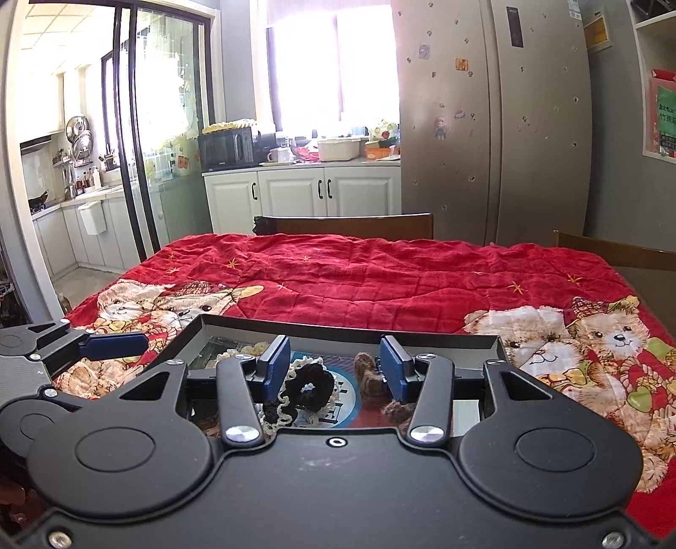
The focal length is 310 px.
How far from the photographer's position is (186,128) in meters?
1.964

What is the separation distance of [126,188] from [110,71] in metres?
2.355

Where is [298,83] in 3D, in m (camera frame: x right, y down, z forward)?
(-0.276, -1.341, 2.036)

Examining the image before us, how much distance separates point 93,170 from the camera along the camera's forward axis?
8.934 feet

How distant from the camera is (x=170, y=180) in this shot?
1918 millimetres

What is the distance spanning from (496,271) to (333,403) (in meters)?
0.347

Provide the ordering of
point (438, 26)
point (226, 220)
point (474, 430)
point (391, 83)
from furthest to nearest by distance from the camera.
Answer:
1. point (226, 220)
2. point (391, 83)
3. point (438, 26)
4. point (474, 430)

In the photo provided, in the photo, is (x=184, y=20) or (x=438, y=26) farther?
(x=184, y=20)

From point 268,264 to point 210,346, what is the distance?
223 mm

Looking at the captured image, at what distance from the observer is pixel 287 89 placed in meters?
2.072

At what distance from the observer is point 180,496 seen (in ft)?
0.116

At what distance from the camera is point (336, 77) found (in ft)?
6.366

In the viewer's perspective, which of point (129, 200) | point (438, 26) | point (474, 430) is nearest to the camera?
point (474, 430)

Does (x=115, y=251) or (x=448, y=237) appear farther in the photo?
(x=115, y=251)

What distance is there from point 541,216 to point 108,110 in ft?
13.408

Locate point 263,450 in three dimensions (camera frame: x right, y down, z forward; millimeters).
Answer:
(-14, 35, 51)

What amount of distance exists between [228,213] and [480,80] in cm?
174.1

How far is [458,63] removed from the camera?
103.2 cm

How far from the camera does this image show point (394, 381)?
0.331 feet

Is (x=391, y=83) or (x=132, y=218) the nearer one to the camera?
(x=132, y=218)

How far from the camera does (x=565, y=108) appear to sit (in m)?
0.956

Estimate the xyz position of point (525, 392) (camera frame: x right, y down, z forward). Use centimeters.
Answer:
(5.2, 3.5, 7.0)

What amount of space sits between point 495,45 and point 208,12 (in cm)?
207.2
